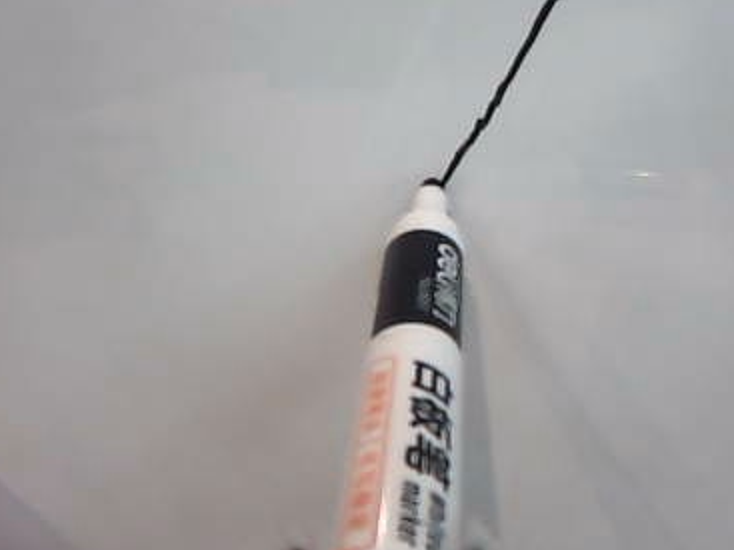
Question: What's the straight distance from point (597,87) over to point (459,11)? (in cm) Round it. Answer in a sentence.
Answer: Point (597,87) and point (459,11) are 3 centimetres apart.

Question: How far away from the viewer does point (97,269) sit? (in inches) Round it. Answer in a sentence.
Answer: The distance from the camera to point (97,269) is 12 inches.

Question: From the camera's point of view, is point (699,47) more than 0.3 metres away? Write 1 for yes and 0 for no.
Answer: 0

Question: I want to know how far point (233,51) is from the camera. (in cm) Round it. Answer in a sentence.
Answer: The camera is separated from point (233,51) by 22 centimetres.

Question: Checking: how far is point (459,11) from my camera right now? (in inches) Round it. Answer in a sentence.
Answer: Along the camera's viewing axis, point (459,11) is 7 inches out.

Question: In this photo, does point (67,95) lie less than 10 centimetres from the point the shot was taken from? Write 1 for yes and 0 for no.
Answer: 0

